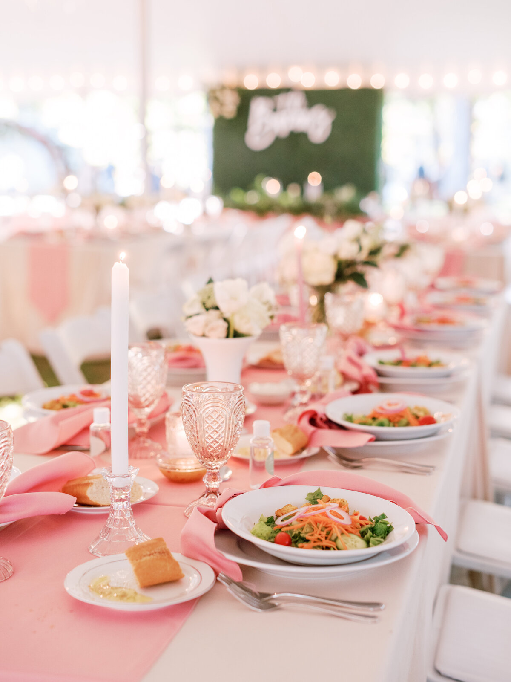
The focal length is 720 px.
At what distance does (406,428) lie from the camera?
4.12 ft

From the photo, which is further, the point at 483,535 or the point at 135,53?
the point at 135,53

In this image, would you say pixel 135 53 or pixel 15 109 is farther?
pixel 15 109

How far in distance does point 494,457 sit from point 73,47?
10509 mm

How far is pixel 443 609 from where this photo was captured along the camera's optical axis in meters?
1.39

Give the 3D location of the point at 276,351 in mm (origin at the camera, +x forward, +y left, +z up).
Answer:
(2002, -58, -30)

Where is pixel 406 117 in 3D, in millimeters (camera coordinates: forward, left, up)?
(14250, -2990, 4411)

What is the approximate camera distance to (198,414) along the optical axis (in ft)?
3.05

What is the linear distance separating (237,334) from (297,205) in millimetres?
7998

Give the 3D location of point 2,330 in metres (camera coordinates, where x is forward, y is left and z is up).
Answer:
(5.22, 1.83, 0.08)

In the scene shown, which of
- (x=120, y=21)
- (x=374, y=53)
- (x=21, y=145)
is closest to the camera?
(x=120, y=21)

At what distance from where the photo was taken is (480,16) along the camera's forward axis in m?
8.71

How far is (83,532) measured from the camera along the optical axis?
94 centimetres

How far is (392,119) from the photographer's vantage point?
14.3m

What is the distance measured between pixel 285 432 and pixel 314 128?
12.0 metres

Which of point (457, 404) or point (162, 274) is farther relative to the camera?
point (162, 274)

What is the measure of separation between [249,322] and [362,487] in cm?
49

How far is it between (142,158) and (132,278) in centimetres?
307

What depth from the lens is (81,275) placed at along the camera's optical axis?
4930 mm

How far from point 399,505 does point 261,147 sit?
1242 centimetres

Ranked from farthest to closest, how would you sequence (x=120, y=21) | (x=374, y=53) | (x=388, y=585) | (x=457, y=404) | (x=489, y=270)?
1. (x=374, y=53)
2. (x=120, y=21)
3. (x=489, y=270)
4. (x=457, y=404)
5. (x=388, y=585)

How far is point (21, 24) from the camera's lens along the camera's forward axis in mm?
9531

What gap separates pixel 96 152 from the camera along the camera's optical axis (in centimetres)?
1403
